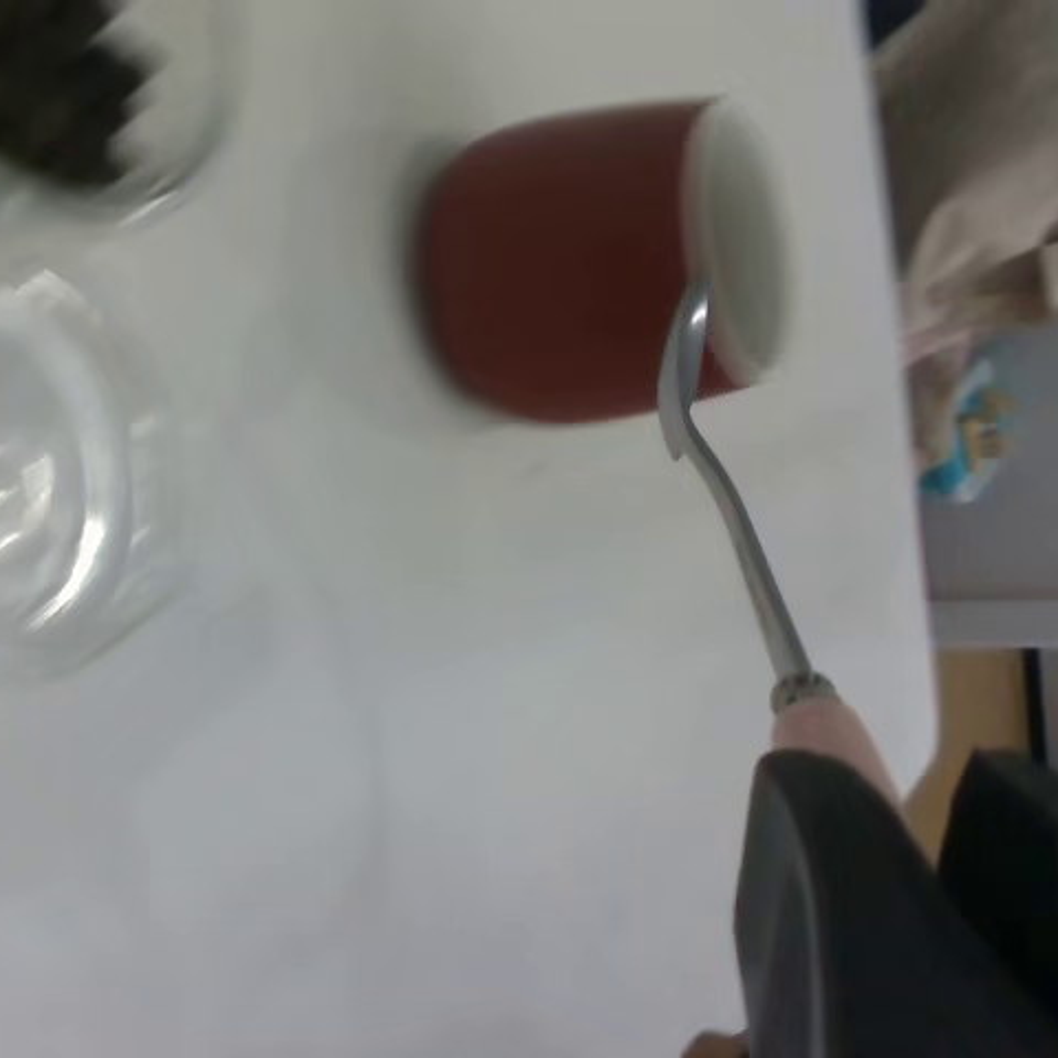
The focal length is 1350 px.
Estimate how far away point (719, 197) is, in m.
0.366
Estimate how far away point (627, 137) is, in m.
0.360
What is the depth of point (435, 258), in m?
0.393
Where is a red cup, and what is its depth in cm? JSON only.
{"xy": [569, 230], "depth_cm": 36.2}
